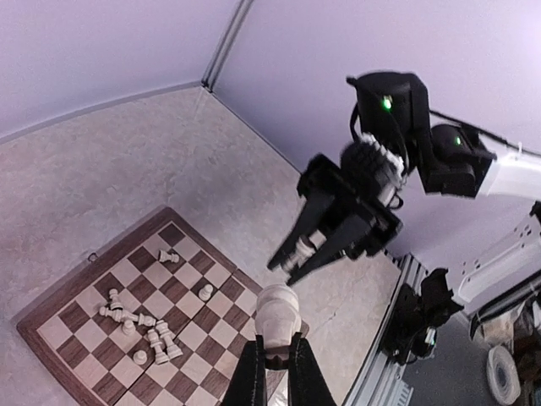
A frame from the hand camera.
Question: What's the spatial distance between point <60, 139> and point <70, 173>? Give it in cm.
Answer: My estimate is 9.0cm.

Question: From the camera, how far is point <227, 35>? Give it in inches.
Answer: I'd estimate 27.9in.

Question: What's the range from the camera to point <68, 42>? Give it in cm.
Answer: Maybe 38.8cm.

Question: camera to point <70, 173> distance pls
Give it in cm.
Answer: It's roughly 41.5cm from the lens.

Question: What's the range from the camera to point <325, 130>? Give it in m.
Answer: It's 0.711m away.

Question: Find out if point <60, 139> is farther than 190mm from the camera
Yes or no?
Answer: yes

